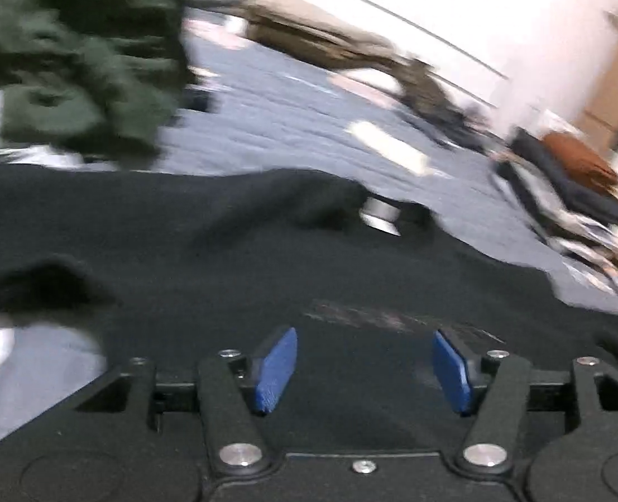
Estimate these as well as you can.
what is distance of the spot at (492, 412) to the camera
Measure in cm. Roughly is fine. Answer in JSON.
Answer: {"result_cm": 7}
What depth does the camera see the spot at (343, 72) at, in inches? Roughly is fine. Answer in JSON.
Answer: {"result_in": 57}
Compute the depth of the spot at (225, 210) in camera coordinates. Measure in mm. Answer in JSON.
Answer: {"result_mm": 390}
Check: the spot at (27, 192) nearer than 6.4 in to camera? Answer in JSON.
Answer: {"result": false}
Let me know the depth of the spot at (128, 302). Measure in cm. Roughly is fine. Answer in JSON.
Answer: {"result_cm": 27}
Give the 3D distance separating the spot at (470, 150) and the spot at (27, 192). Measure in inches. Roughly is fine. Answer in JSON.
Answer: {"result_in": 53}
